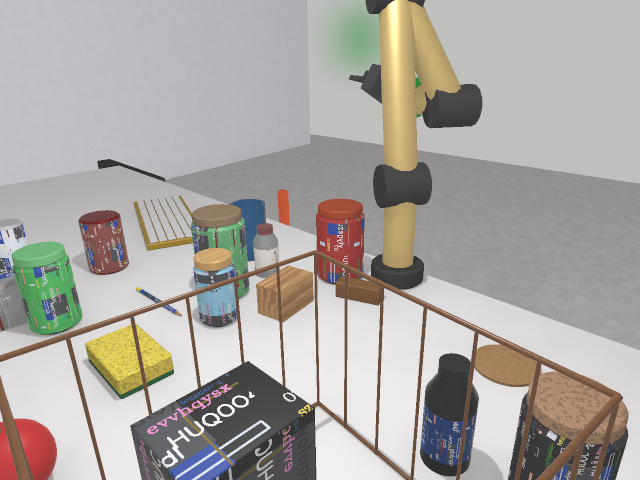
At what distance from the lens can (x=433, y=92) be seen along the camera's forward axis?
2.629 feet

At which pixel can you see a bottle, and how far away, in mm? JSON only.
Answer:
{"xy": [448, 416], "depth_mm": 438}

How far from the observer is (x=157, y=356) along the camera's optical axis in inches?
23.81

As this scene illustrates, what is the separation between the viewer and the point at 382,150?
5.654 m

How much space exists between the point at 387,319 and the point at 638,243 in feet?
9.212

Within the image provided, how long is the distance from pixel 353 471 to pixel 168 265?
1.988 feet

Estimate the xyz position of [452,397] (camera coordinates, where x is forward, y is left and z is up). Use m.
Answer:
(0.436, -0.124, -0.147)

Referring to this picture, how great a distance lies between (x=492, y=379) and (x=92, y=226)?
723mm

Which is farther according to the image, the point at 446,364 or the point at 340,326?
the point at 340,326

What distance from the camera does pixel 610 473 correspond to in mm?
374

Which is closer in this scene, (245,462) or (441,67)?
(245,462)

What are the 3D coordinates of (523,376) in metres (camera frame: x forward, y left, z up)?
(0.598, -0.261, -0.175)

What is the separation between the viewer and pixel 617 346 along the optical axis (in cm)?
66.1

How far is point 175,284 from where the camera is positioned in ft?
2.825

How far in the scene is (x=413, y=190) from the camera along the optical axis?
2.528 feet

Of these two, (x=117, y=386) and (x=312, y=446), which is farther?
(x=117, y=386)

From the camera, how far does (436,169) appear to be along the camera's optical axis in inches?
185.38

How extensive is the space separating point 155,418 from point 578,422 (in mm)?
317
